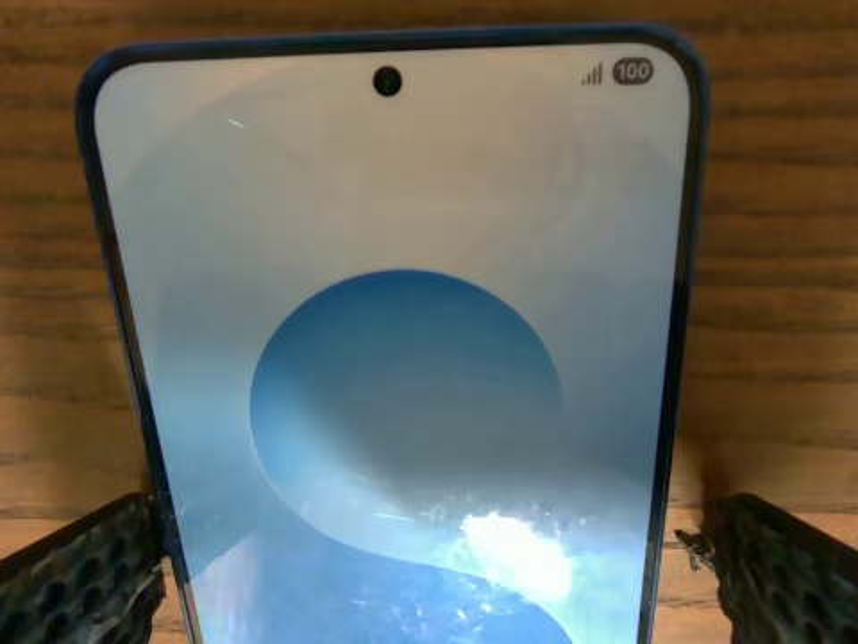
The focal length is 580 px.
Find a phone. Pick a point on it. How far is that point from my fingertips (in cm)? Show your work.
Where the fingertips would meet: at (428, 528), depth ~ 9.5 cm
Phone: at (395, 203), depth ~ 7.0 cm
Ahead = object depth - fingertip depth = 7.0 - 9.5 = -2.5 cm
Right of the fingertips ~ -0.4 cm
Down from the fingertips ~ -4.8 cm
Total distance = sqrt(ahead**2 + right**2 + down**2) = sqrt((-2.5)**2 + (-0.4)**2 + (-4.8)**2) = 5.4 cm
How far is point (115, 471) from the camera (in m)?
0.091
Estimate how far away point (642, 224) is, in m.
0.071
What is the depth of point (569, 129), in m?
0.068
